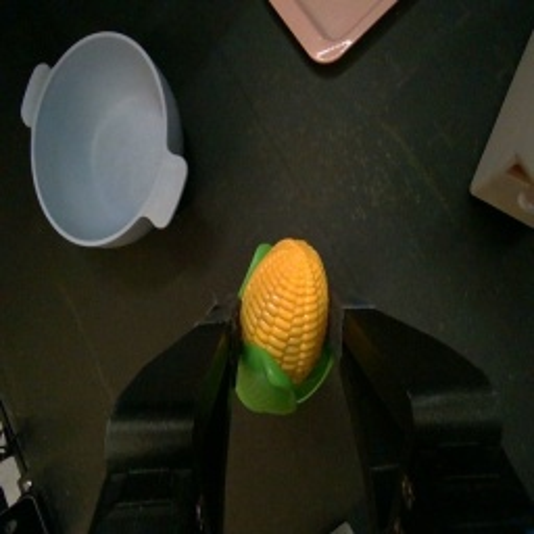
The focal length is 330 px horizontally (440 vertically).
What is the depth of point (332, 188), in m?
0.270
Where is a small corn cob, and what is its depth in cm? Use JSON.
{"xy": [284, 309], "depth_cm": 11.9}
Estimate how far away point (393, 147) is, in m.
0.258
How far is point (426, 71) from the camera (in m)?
0.254
